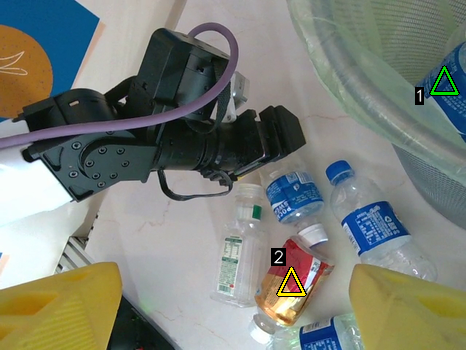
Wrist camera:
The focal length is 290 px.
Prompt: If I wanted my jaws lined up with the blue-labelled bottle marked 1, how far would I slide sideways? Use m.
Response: right 0.14

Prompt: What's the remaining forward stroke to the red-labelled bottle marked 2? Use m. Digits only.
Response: 0.17

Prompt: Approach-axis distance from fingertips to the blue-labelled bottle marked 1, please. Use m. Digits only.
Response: 0.14

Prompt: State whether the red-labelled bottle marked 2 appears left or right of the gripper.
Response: right

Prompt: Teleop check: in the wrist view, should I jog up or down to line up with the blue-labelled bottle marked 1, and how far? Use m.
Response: up 0.04

